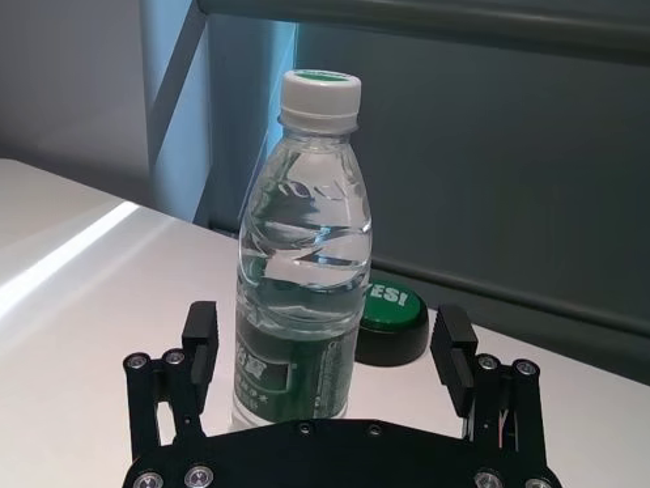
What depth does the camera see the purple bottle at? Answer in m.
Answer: No purple bottle in this image.
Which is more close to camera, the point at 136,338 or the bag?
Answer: No bag visible.
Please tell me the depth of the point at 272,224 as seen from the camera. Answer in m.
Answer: 0.206
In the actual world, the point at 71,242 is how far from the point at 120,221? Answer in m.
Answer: 0.066
